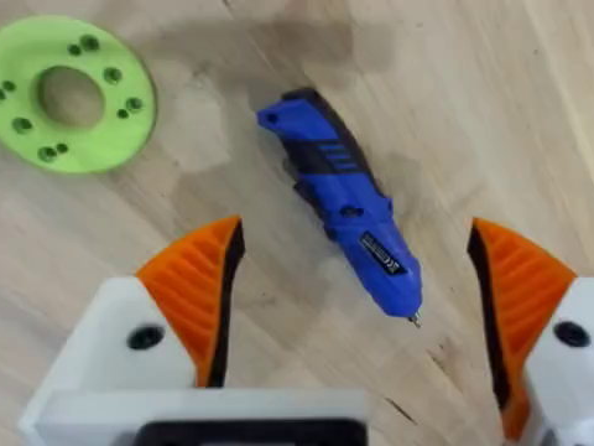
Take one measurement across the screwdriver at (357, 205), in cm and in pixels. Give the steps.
True size ~ 4.8 cm
Endpoints: (323, 226), (380, 192)
Size in the image = sqrt((380 - 323)**2 + (226 - 192)**2) = 66 px
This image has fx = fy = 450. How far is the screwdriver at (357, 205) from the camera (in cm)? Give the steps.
Distance = focal length * true size / size in the image = 450 * 4.8 / 66 = 32.7 cm
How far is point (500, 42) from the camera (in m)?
0.353
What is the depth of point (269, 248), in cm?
35.4
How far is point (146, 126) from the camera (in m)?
0.276
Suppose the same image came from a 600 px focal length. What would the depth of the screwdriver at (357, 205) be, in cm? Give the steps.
Distance = focal length * true size / size in the image = 600 * 4.8 / 66 = 43.6 cm
